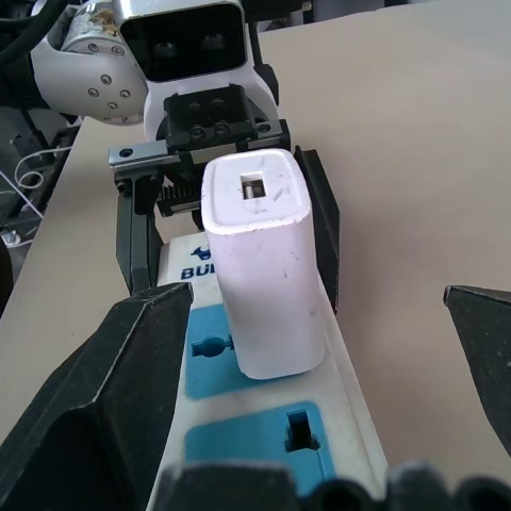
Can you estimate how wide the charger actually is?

Something like 2 cm.

